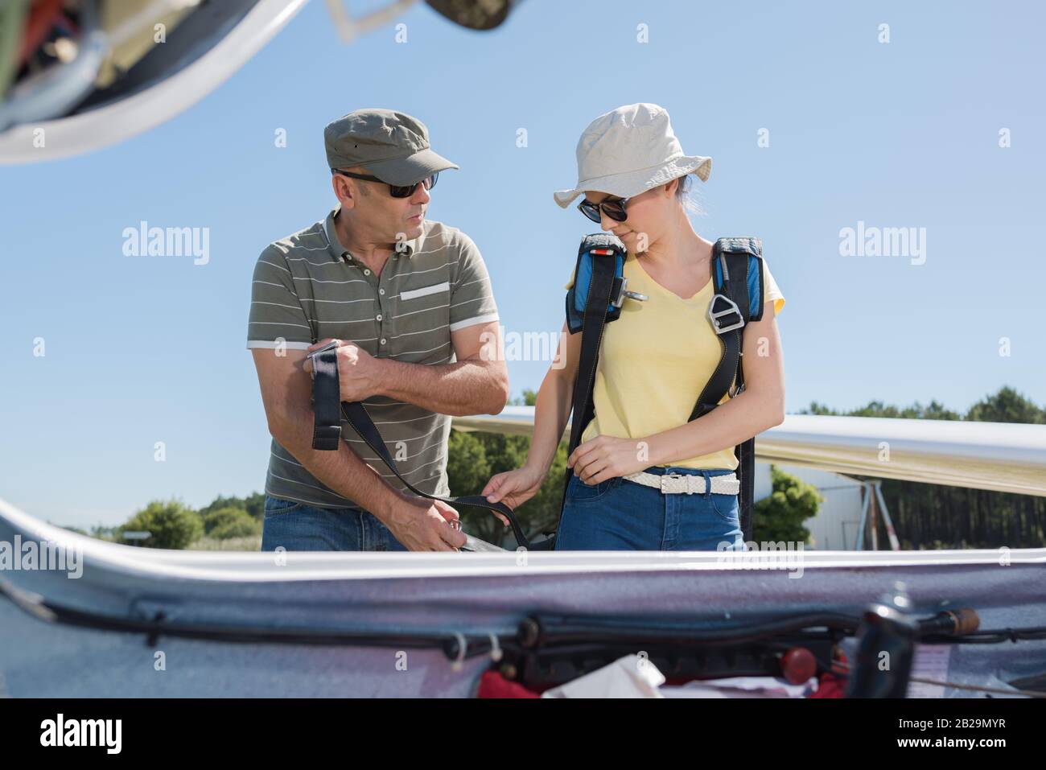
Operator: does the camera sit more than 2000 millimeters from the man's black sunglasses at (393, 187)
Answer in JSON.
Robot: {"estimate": true}
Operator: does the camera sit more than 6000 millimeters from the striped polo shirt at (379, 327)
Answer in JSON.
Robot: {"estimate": false}
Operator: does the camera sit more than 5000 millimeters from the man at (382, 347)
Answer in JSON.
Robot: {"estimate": false}
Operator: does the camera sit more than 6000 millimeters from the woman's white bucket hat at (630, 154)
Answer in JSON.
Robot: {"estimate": false}
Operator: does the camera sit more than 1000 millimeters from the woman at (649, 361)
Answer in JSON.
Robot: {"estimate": true}
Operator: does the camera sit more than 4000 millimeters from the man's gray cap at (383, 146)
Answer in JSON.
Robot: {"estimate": false}
